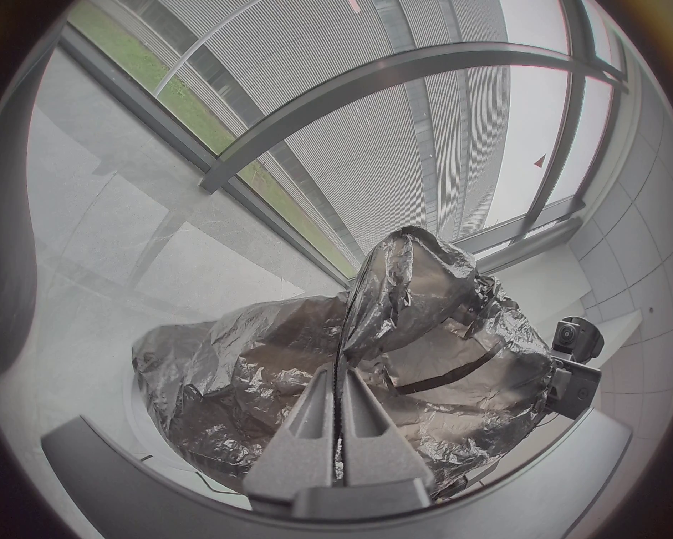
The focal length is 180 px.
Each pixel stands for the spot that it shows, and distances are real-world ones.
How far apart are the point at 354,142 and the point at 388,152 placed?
0.161m

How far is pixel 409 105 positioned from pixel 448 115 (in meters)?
0.188

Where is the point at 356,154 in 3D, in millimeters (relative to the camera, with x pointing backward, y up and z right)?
(-682, 472, 83)

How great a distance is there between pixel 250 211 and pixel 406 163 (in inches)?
29.18

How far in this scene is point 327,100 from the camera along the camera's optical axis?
1.359 ft

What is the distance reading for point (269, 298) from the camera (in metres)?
0.729

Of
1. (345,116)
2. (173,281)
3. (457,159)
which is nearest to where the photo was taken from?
(173,281)

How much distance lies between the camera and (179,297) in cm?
39.6

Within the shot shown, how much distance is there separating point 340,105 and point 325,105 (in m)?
0.043

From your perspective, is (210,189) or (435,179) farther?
(435,179)

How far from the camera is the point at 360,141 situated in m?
0.634

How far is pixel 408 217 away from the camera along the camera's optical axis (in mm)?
1061

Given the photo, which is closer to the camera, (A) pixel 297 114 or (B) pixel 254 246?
(A) pixel 297 114

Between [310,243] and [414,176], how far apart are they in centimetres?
68.8

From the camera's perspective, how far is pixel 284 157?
64.7cm

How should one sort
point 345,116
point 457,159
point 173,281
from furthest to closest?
point 457,159 → point 345,116 → point 173,281

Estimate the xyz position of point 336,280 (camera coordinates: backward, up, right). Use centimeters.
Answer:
(-147.9, -8.4, 0.1)

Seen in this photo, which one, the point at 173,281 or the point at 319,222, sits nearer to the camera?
the point at 173,281

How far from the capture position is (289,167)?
0.689 m

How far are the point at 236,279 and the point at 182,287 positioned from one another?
201 millimetres

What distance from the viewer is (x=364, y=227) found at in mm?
1084

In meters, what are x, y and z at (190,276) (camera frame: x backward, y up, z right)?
(-0.441, -0.021, -0.415)

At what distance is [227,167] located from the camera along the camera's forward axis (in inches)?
20.56
